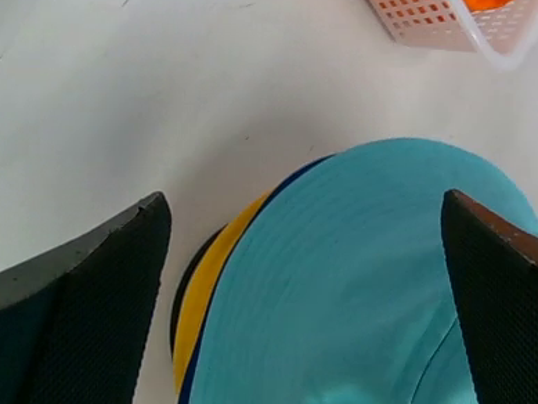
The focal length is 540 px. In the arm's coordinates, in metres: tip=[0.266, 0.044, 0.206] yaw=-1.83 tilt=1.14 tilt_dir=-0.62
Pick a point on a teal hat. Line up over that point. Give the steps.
Teal hat: pixel (331, 363)
Going straight down, the gripper lands at: (96, 208)
Offset right in the image ≈ 0.053 m
Offset up in the image ≈ -0.063 m
Image right, in the arm's axes = (cos(yaw), sin(yaw)) = (cos(-1.83), sin(-1.83)) = (-0.256, -0.967)
Image up, in the arm's axes = (-sin(yaw), cos(yaw)) = (0.967, -0.256)
Move = offset right · image right + offset up · image up = 0.053 · (-0.256, -0.967) + (-0.063) · (0.967, -0.256) = (-0.074, -0.035) m
New position = tip + move = (0.266, 0.044) + (-0.074, -0.035) = (0.192, 0.009) m
Length of the move = √((-0.074)² + (-0.035)²) = 0.082 m
Lined up before moving (within 0.02 m)? 0.082 ≥ 0.02, so no
